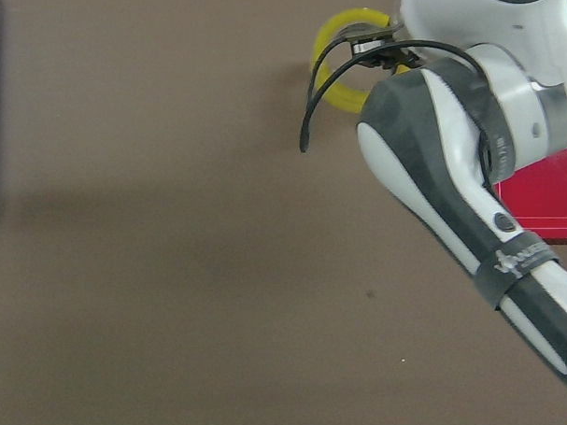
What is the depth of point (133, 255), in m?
0.84
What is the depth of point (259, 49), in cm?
87.4
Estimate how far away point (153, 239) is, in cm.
84.1
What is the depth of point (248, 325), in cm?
83.3
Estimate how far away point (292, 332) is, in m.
0.83
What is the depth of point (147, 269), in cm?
83.9
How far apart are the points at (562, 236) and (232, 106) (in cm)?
45.9
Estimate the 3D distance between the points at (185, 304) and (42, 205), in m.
0.23
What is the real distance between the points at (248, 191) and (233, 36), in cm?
21.1
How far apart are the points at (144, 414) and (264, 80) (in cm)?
46.0
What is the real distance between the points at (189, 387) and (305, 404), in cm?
15.1
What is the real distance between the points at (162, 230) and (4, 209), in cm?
21.1
